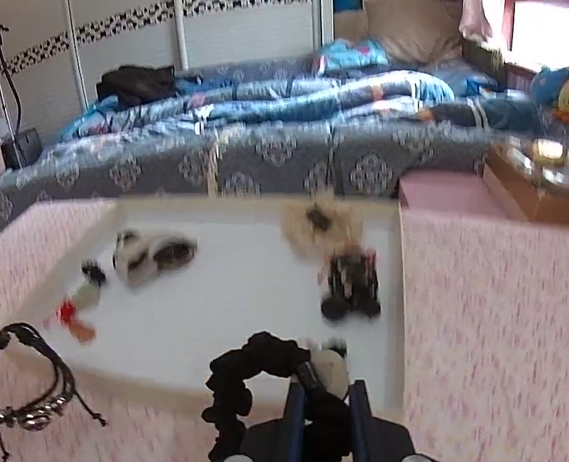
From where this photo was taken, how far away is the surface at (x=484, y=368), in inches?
I'd estimate 9.2 inches.

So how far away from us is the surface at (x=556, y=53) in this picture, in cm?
Around 136.1 centimeters.

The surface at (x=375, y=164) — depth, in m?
Estimated at 0.727 meters.

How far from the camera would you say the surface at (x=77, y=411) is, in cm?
Somewhere near 23.1 centimeters.

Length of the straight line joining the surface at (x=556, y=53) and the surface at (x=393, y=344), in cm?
Somewhere around 190.5 centimeters.

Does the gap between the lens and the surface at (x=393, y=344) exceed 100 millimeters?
yes

